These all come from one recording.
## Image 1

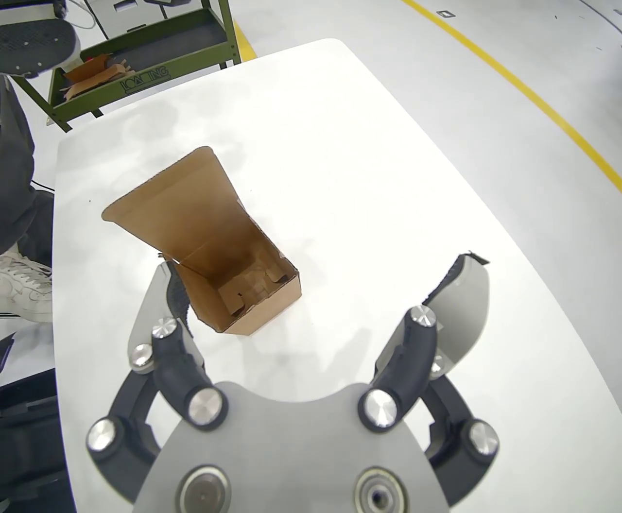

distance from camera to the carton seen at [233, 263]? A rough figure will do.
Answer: Approx. 27 centimeters.
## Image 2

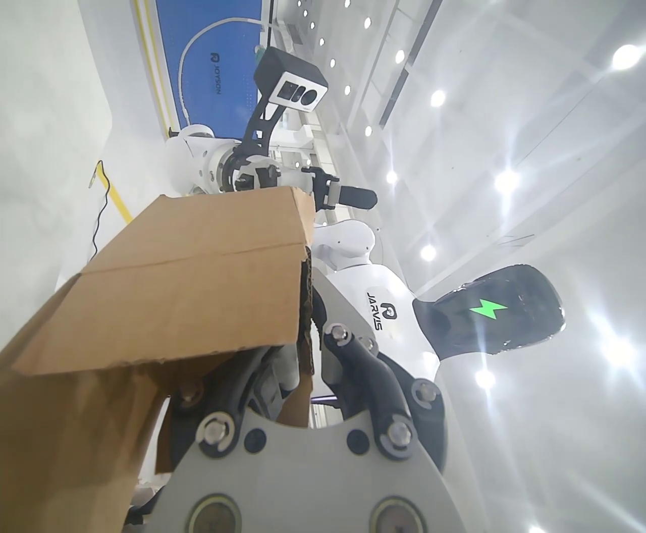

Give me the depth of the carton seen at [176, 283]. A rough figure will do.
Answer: Approx. 7 centimeters.
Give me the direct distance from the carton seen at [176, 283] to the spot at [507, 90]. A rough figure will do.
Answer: Approx. 503 centimeters.
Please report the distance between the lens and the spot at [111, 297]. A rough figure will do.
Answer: Approx. 7 centimeters.
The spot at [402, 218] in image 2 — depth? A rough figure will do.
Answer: Approx. 505 centimeters.
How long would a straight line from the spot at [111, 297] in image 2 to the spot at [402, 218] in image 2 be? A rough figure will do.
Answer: Approx. 549 centimeters.
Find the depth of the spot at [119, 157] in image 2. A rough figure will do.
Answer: Approx. 167 centimeters.
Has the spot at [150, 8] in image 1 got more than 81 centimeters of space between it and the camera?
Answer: Yes.
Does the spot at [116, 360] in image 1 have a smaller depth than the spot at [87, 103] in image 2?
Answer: Yes.
